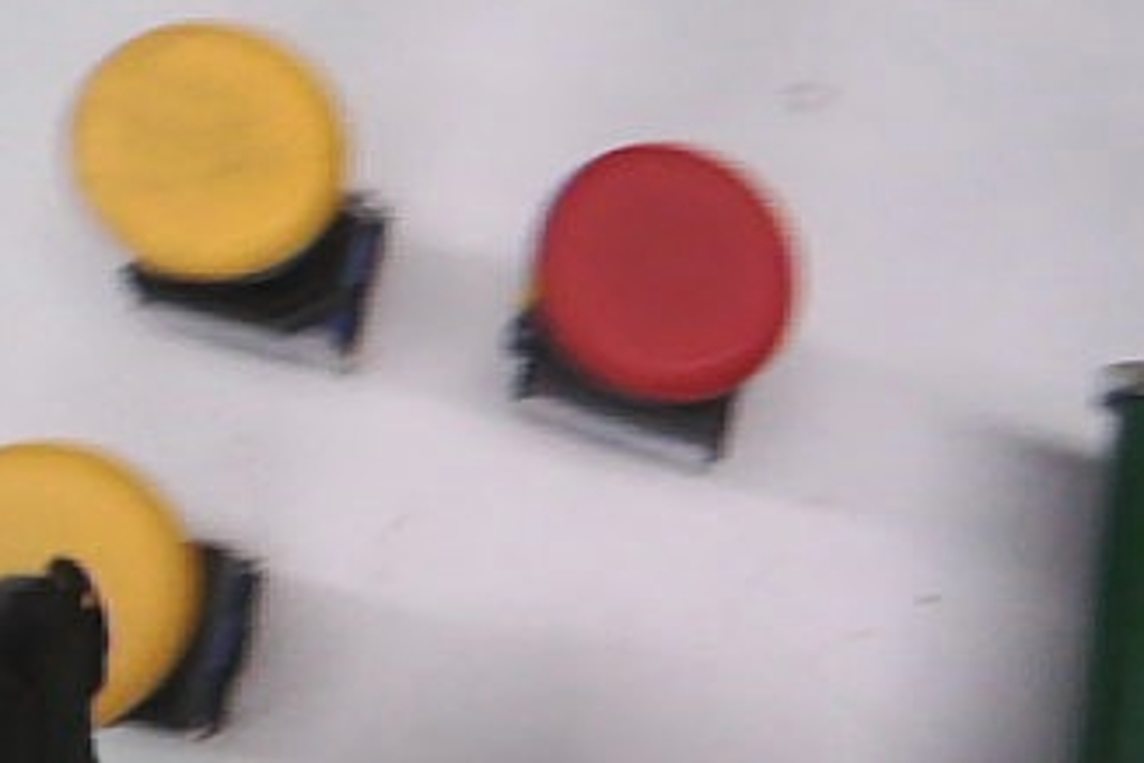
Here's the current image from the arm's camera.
Within the frame, could more equal-width items be lined up side by side to the left of the yellow button located at column 208, row 131 than to its right?
Options: no | yes
no

A person stands opposite the camera, facing it. Is 'reach right from the red button located at column 666, row 267' the right advice for getting the yellow button located at column 208, row 131?
Options: no | yes
yes

